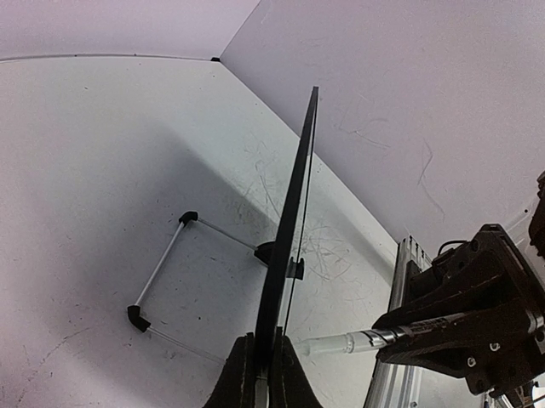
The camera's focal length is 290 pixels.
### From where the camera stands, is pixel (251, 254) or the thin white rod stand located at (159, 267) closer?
The thin white rod stand located at (159, 267).

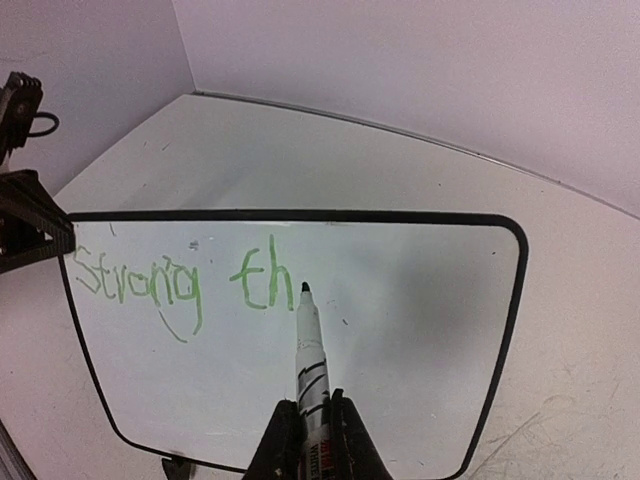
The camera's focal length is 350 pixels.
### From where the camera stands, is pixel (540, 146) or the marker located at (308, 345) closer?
The marker located at (308, 345).

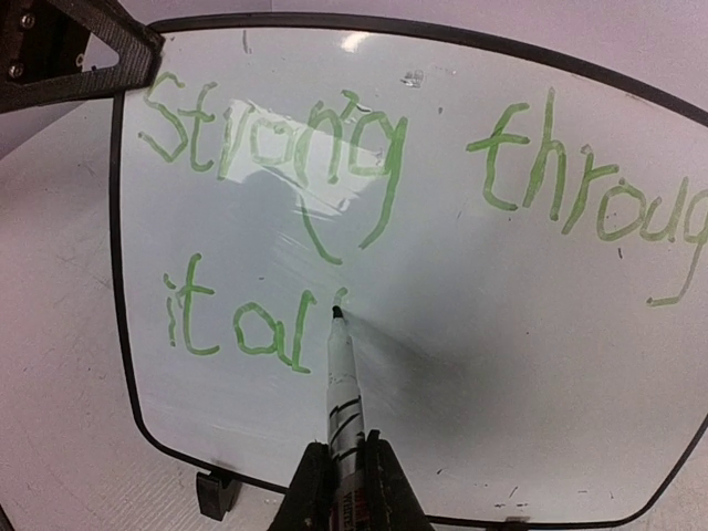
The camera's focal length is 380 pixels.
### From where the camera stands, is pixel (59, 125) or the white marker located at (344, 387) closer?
The white marker located at (344, 387).

